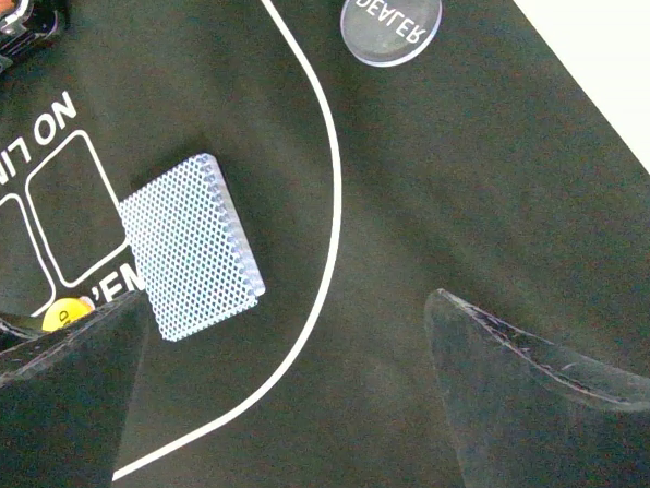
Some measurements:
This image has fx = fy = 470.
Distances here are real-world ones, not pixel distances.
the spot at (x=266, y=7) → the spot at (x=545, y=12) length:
14.5 cm
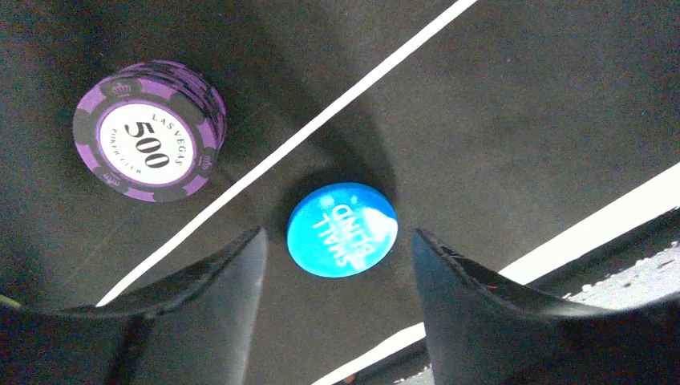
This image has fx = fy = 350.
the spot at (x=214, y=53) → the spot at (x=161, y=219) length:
7.4 cm
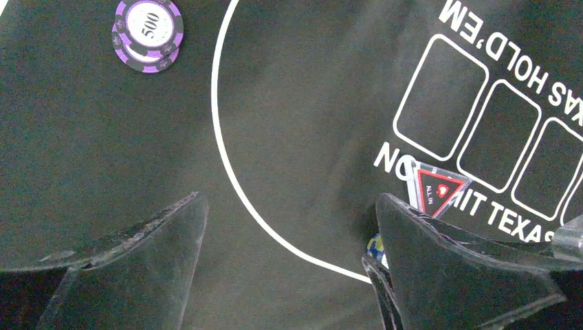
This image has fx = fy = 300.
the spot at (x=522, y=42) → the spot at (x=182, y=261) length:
33.4 cm
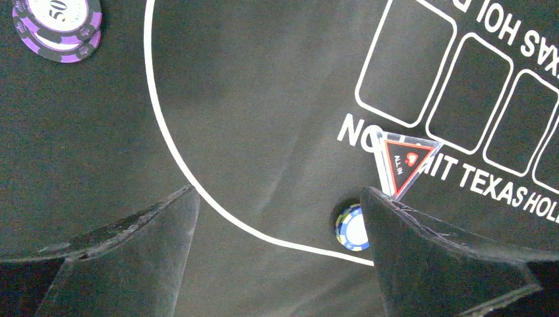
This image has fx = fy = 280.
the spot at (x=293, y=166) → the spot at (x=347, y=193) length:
5.5 cm
